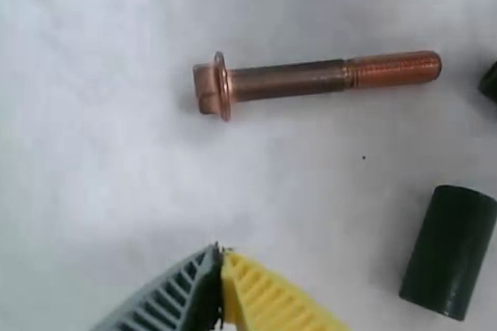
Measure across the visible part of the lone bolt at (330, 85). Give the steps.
Actual span ≈ 6.4 cm
Opposite edges: (195, 87), (406, 84)
Span in the image = √((406 − 195)² + (87 − 84)²) = 211 px
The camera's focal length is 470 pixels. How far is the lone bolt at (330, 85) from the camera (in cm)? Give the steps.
Depth = focal length × actual span / span in the image = 470 × 6.4 / 211 = 14.3 cm
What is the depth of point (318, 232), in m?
0.140
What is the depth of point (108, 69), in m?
0.152
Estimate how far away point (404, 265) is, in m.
0.137
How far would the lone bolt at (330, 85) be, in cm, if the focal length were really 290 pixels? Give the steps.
Depth = focal length × actual span / span in the image = 290 × 6.4 / 211 = 8.8 cm
